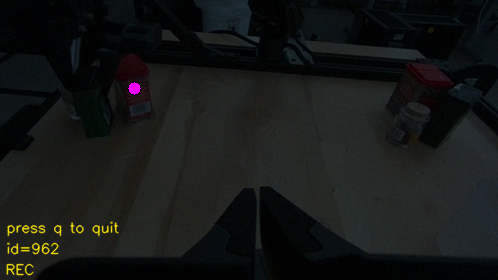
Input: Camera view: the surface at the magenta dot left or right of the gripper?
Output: Left
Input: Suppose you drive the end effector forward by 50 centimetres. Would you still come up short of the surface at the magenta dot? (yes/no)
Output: No
